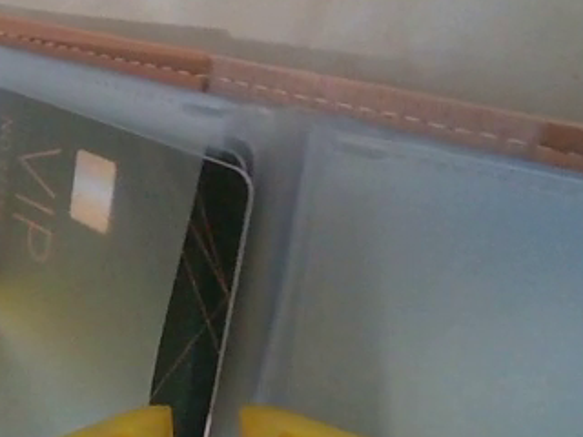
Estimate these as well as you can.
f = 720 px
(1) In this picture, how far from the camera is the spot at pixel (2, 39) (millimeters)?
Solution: That's 118 mm.
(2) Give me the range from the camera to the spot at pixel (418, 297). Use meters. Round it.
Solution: 0.09 m from the camera.
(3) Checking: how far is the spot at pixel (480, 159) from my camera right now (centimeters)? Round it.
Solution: Looks like 9 cm.
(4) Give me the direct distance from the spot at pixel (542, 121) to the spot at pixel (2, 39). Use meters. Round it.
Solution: Roughly 0.09 m in a straight line.
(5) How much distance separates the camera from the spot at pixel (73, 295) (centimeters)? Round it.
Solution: It's 12 cm away.
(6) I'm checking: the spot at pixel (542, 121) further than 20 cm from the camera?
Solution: no
